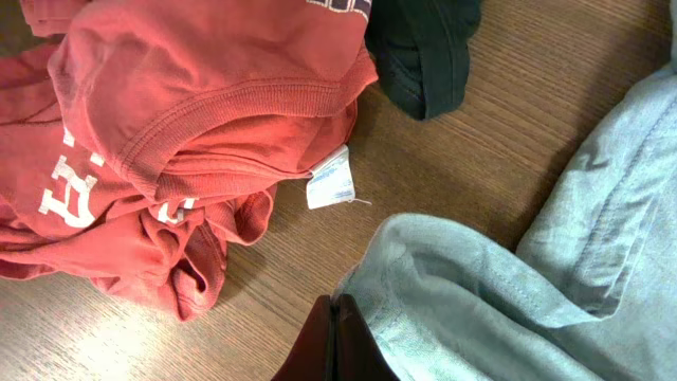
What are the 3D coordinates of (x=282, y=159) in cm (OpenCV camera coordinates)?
(-3.2, -1.8, 19.6)

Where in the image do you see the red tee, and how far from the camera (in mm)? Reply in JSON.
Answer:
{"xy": [190, 106], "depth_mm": 176}

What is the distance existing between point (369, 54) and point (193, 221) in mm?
149

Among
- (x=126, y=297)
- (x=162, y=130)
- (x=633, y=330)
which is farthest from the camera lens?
(x=126, y=297)

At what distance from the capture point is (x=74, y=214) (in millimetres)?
188

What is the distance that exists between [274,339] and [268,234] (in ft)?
0.234

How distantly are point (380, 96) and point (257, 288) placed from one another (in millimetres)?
155

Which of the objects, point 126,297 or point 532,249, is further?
point 126,297

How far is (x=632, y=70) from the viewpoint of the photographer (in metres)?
0.202

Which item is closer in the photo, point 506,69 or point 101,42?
point 101,42

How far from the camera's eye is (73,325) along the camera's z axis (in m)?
0.262

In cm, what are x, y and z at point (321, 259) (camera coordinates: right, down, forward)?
(-1.2, 4.6, 23.0)

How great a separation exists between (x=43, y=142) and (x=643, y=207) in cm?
35.8

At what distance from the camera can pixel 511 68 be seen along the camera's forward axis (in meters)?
0.214

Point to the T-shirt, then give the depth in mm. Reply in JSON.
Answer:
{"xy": [476, 307], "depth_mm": 190}

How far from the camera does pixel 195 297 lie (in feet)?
0.736

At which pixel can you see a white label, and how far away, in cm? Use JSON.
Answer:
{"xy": [330, 188], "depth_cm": 22.6}

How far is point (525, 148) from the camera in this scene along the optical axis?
0.691 ft

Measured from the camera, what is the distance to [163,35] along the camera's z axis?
0.545 ft

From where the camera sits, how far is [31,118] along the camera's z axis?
8.61 inches
